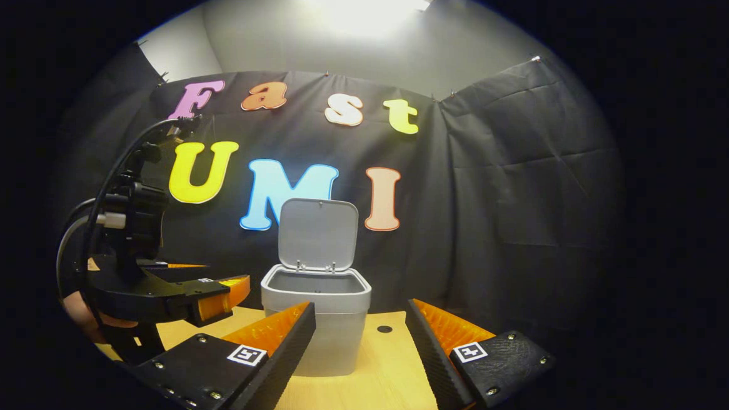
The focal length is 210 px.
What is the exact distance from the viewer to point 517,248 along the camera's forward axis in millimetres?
633

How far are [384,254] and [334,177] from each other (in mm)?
413

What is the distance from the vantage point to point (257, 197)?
663 millimetres

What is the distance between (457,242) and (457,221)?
0.11 m

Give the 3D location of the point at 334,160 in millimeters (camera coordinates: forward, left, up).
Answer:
(800, 121, 207)

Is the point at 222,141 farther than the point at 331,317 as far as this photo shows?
Yes

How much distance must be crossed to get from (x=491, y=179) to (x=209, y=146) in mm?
1256

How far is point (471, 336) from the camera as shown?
0.242ft

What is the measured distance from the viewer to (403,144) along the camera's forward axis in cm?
93.7

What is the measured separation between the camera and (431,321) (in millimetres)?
101

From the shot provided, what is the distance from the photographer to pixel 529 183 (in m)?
0.62

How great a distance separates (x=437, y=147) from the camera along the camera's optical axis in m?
0.98

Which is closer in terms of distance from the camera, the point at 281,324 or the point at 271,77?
the point at 281,324

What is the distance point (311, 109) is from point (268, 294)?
2.870 feet

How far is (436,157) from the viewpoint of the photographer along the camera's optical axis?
96.5 centimetres

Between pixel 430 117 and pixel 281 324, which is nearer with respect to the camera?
pixel 281 324

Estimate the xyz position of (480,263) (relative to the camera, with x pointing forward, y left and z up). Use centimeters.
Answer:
(75.2, -52.3, -28.8)

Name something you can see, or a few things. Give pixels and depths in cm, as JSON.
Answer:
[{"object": "lid", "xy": [317, 233], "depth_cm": 49.7}]
